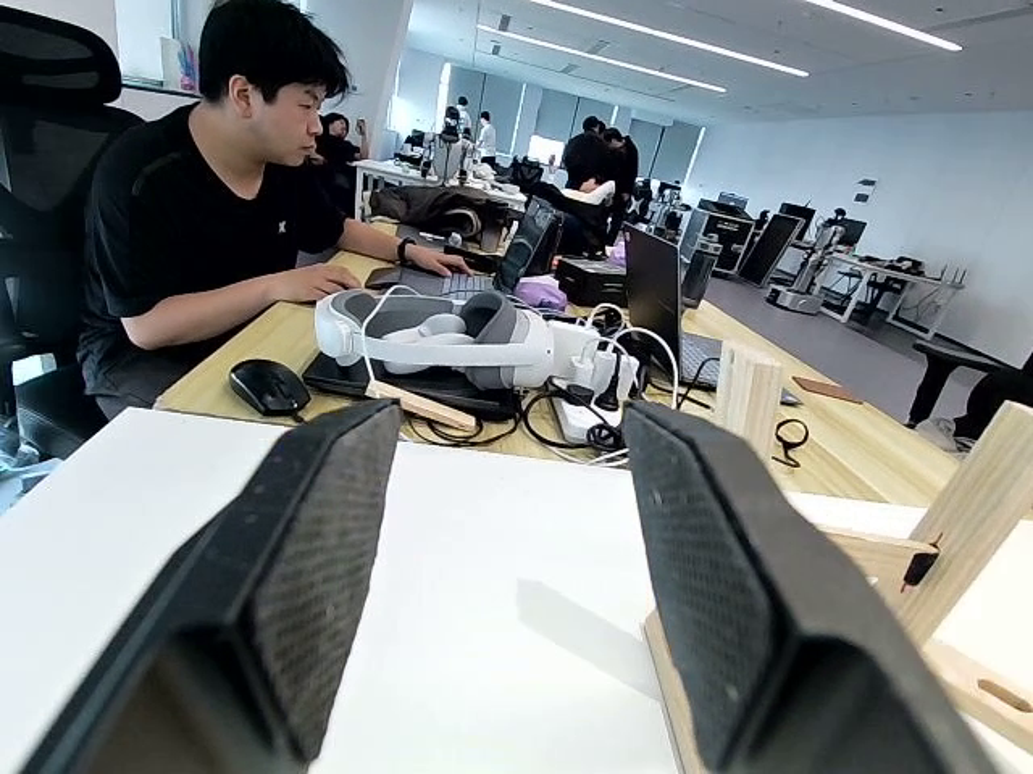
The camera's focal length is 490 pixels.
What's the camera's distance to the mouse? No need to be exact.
53 cm.
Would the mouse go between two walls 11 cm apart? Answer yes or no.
Yes.
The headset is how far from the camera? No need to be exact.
58 cm.
